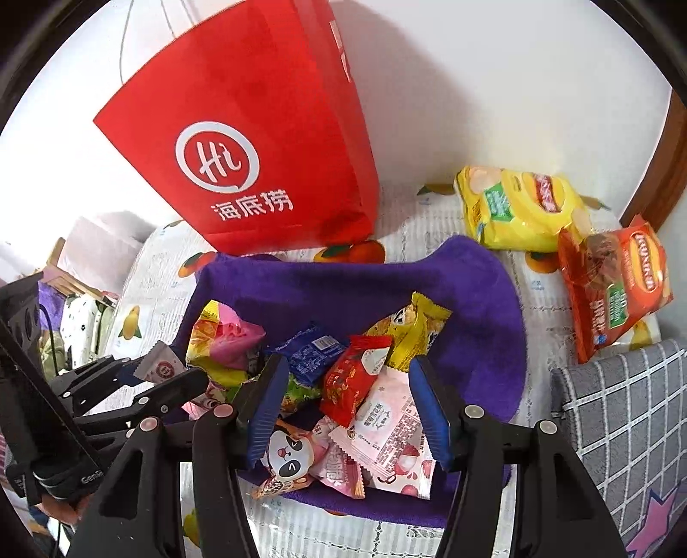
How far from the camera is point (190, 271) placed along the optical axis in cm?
35.5

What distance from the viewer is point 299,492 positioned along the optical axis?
155 millimetres

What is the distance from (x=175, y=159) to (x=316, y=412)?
10.24 inches

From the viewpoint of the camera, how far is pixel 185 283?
344 mm

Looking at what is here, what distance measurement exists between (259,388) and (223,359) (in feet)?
0.459

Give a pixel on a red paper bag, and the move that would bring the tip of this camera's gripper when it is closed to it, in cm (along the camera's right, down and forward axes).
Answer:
(257, 150), offset (-7.3, -14.9, 4.9)

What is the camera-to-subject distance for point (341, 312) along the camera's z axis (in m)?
0.254

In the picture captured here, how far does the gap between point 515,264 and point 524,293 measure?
0.036 m

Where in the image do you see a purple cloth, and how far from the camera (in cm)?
[344,279], 24.8 cm

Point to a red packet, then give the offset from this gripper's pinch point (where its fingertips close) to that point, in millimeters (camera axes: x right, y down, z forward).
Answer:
(351, 382), offset (1, 26, 49)

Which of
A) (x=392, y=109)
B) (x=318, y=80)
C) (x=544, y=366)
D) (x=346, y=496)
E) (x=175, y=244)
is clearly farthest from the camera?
(x=175, y=244)

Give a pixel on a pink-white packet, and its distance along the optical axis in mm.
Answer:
(386,425), 164 mm

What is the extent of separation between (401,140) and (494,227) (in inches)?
5.93

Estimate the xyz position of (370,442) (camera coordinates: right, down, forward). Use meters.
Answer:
(0.015, 0.104, 0.162)

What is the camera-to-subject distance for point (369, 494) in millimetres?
158

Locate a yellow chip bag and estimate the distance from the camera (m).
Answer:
(515, 205), 0.218 m

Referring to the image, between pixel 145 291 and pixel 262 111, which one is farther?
pixel 145 291

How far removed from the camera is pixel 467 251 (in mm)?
217

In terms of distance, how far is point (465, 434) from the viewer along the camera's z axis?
0.066 metres

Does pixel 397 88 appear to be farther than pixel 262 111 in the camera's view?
Yes

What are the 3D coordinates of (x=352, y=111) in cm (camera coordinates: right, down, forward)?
(0.3, -16.2, 19.6)

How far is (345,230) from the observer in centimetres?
27.2
